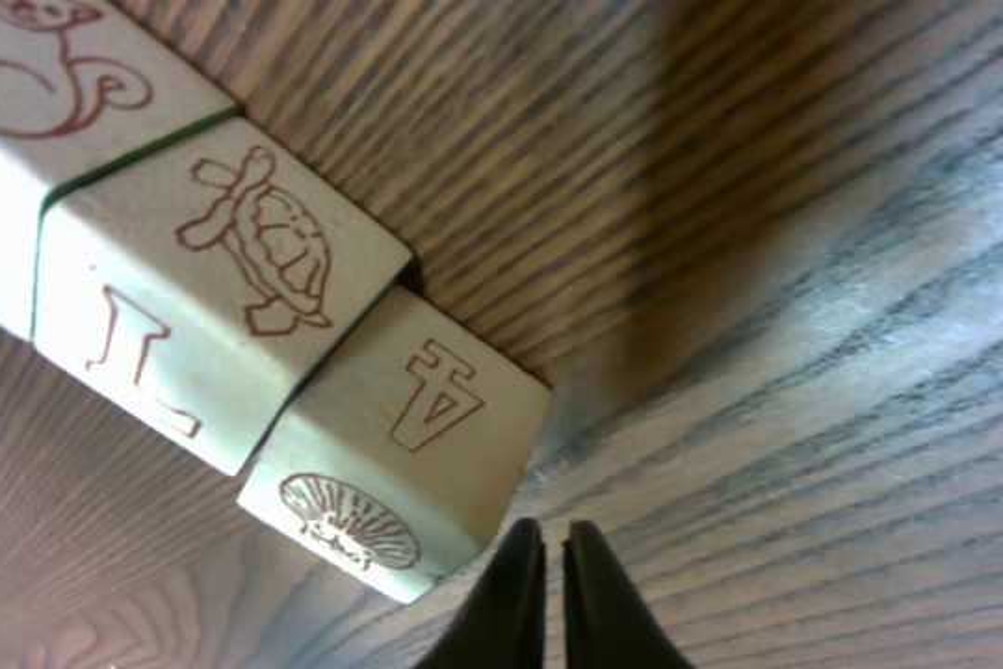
Q1. where is the pale block @ (x=394, y=454) relative to the brown shell drawing @ (x=348, y=521) in camera left/right, up/down, forward/back terms? In cm, please. Round it.
A1. 1 right / 1 up / 1 back

Q2. Check this for me: is the pale block @ (x=394, y=454) wider than 1 centimetre?
A2. Yes

